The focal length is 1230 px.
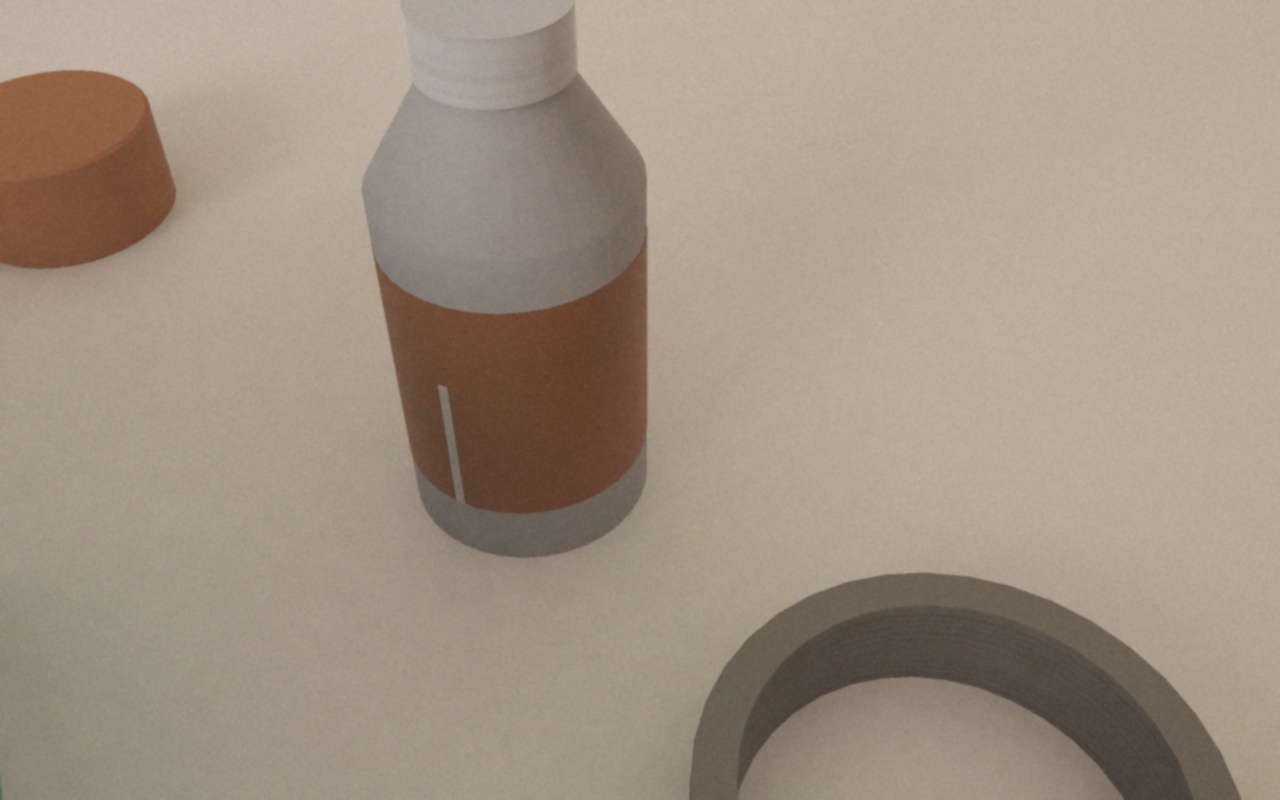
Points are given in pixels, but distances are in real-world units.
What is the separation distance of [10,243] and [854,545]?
246mm

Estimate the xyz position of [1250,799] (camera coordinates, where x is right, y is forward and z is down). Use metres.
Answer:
(0.115, 0.231, 0.075)

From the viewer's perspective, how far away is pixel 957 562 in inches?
10.71

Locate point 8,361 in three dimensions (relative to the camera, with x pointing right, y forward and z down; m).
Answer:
(-0.165, 0.322, -0.010)

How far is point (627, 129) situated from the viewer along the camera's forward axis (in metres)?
0.403

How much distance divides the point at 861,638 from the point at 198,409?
17.5 centimetres

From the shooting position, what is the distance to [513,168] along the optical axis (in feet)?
0.701

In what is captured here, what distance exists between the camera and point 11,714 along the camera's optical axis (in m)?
0.245

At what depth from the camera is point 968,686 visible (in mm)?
249

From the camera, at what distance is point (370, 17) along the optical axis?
18.17 inches

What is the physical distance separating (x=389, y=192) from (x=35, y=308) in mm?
167

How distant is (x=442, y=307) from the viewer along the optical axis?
22.7 cm

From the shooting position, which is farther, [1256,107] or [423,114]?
[1256,107]

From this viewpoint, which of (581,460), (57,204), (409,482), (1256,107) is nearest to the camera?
(581,460)

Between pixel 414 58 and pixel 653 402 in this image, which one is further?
pixel 653 402

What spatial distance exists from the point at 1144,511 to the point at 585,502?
0.423 ft

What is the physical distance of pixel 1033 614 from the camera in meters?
0.232

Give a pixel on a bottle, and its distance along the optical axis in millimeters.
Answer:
(513, 279), 220 millimeters
